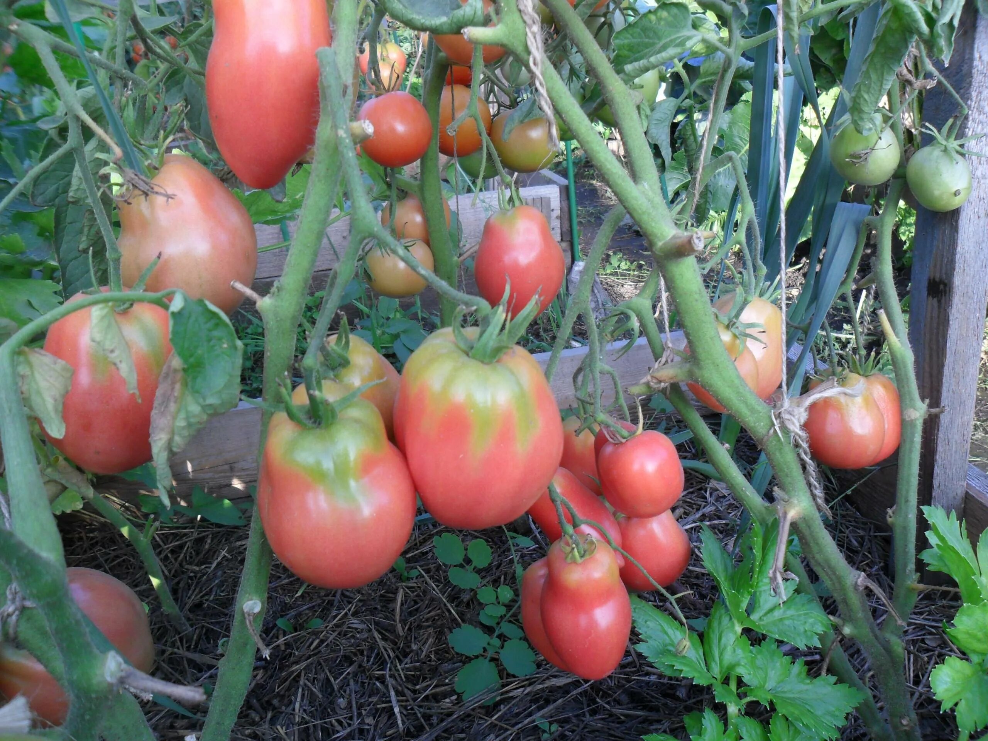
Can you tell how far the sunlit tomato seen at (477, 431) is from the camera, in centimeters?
45.6cm
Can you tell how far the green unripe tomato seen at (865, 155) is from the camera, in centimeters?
65.5cm
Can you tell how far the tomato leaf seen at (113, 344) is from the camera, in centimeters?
45.4cm
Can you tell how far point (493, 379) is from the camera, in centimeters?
45.8cm
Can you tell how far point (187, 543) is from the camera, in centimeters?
92.3cm
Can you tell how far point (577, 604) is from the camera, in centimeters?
60.0cm
